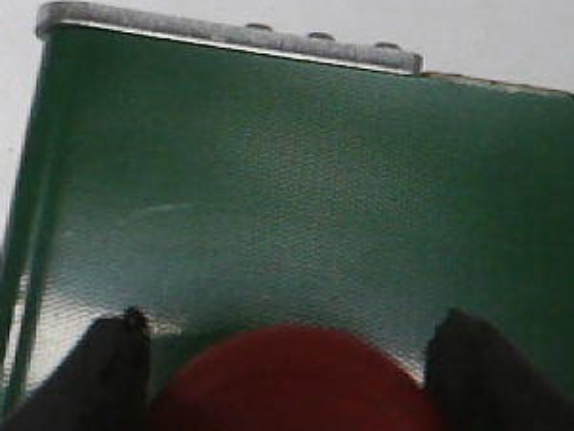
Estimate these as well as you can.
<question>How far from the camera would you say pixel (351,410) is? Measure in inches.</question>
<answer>4.3 inches</answer>
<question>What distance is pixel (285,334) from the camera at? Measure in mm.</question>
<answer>121 millimetres</answer>
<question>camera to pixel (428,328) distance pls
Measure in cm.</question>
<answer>18.5 centimetres</answer>
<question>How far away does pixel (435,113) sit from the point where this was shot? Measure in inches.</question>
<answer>7.5 inches</answer>
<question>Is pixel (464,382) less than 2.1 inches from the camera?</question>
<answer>Nope</answer>
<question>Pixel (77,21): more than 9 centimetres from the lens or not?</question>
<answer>Yep</answer>
